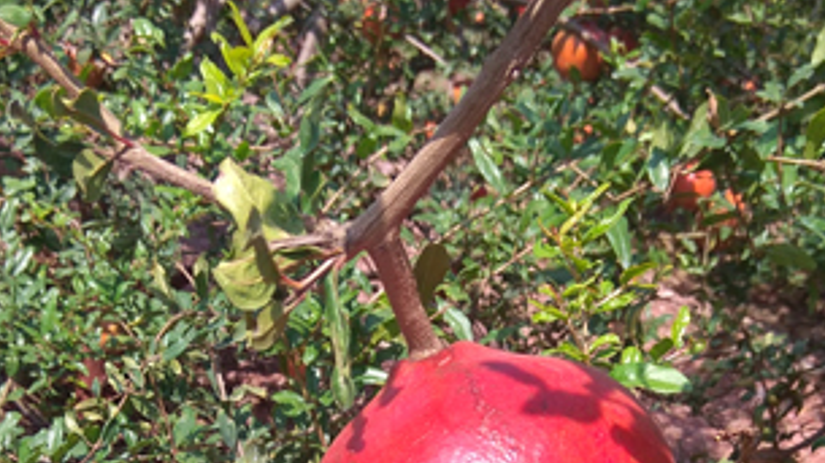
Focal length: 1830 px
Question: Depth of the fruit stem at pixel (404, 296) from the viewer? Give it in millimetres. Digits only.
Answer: 418

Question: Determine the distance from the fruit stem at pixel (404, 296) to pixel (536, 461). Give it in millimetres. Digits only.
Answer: 51

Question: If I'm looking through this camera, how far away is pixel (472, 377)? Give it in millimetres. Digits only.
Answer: 413

